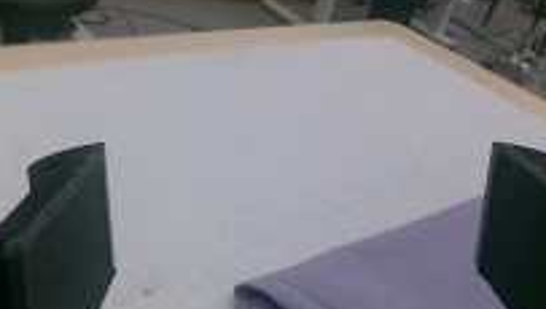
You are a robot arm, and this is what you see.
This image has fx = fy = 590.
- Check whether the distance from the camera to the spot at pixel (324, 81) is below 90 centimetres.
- Yep
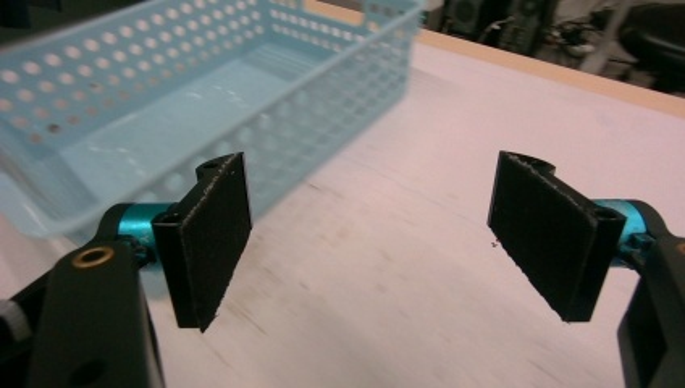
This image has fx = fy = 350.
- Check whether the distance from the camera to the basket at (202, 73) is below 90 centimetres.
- Yep
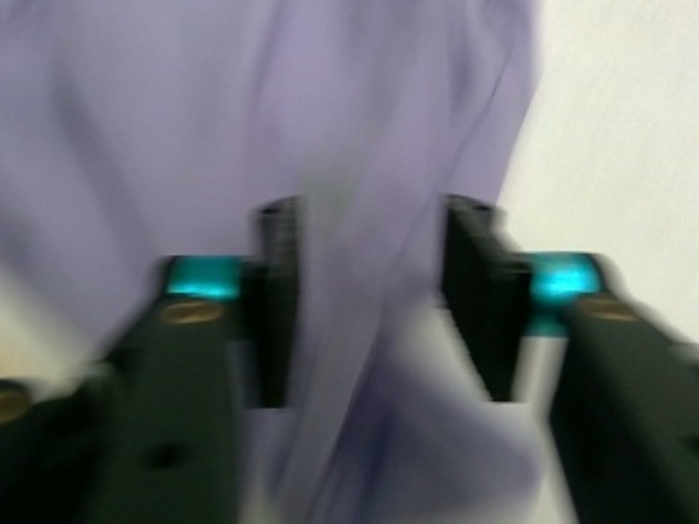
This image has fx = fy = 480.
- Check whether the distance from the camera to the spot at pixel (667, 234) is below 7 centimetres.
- Nope
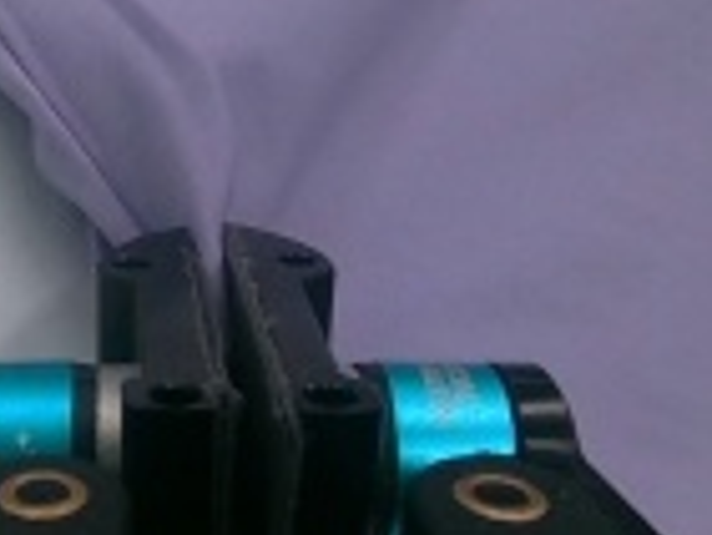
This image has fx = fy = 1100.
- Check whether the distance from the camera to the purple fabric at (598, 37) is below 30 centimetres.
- Yep
